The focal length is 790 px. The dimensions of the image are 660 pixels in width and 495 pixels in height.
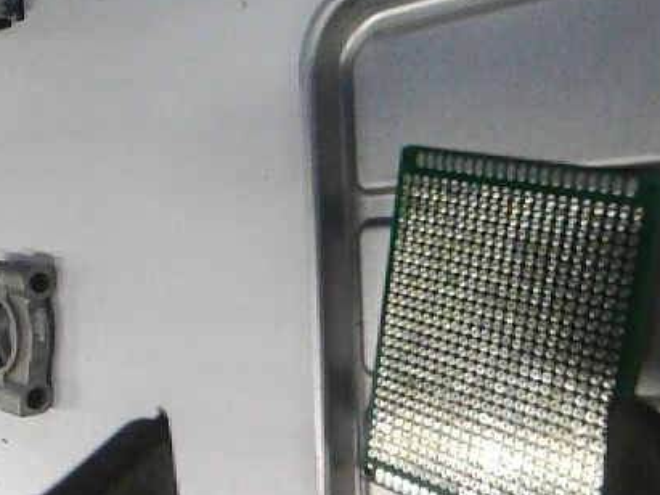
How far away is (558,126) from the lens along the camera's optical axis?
15.9 centimetres

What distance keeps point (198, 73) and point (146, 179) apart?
1.53 inches

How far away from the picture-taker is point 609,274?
0.15 meters

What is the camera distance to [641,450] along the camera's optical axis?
0.320 ft

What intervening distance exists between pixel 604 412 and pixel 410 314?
49mm

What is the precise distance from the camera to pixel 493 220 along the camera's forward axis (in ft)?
0.55

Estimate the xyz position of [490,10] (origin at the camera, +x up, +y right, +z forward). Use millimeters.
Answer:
(51, 34, 169)

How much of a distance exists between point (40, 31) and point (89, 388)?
12.6 centimetres

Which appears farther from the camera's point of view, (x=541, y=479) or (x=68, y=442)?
(x=68, y=442)

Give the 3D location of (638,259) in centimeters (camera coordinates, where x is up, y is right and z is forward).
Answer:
(-0.2, 5.9, 14.8)

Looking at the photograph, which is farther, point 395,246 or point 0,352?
point 0,352

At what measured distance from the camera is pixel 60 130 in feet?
0.93

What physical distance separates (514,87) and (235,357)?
0.11 meters

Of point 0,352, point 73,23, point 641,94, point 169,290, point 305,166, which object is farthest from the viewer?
point 0,352

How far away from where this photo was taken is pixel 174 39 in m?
0.24

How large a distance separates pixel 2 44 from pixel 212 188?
129 mm

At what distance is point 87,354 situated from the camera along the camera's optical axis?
274 millimetres

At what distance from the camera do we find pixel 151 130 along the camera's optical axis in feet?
0.81

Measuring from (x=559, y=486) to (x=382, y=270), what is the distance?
6.2 centimetres

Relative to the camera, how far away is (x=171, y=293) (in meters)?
0.24

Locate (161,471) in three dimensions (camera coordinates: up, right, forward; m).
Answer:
(-0.031, -0.023, 0.110)

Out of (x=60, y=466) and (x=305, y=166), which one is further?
(x=60, y=466)

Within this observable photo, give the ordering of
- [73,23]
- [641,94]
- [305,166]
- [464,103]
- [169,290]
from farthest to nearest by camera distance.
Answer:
[73,23] > [169,290] > [305,166] > [464,103] > [641,94]
